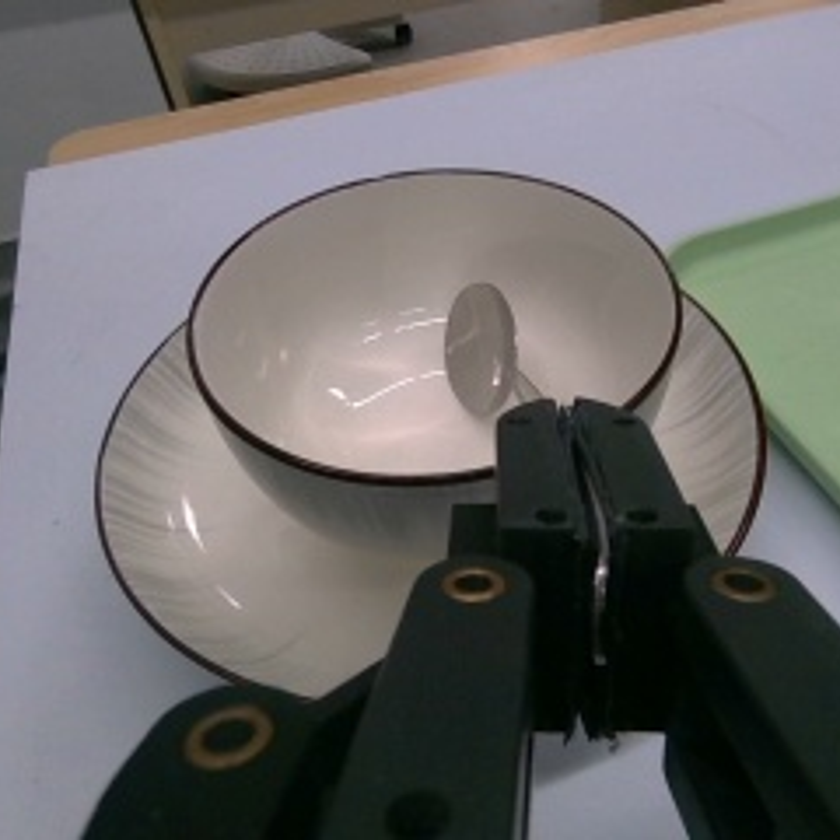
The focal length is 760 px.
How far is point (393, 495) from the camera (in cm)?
14.1
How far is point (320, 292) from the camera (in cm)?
20.9
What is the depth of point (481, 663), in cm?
6.2
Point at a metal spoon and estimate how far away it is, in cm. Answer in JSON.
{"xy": [481, 348], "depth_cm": 21.0}
